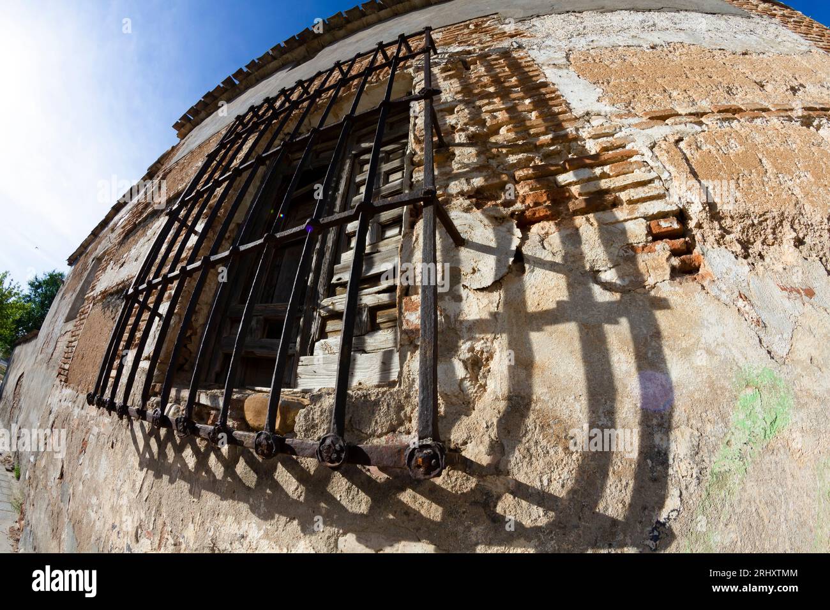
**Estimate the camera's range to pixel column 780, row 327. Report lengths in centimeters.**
132.3

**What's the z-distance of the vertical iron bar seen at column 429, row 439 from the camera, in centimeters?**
119.5

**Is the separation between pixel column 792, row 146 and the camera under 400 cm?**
Yep

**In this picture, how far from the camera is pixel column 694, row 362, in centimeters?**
129.6

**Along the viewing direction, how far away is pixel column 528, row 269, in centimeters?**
154.2

